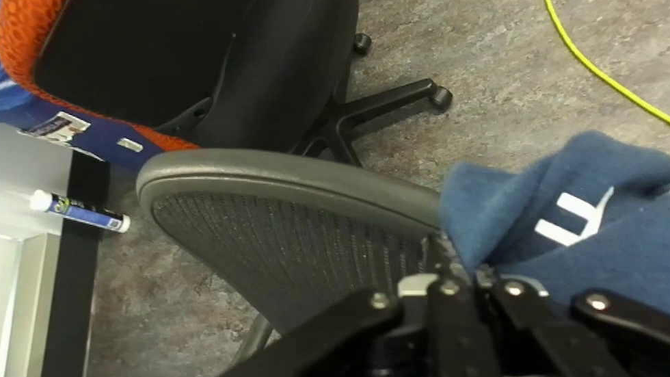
Of the pair the point at 187,161 and the point at 258,269, the one farther out is the point at 258,269.
Subtracting the depth of the point at 592,190 from that of the point at 325,85 gives 746mm.
Along the camera's viewing axis, the point at 340,180 is 240mm out.
The point at 230,359 appears at a camera distance of 1363mm.
The point at 362,34 sits 1358mm from the camera.
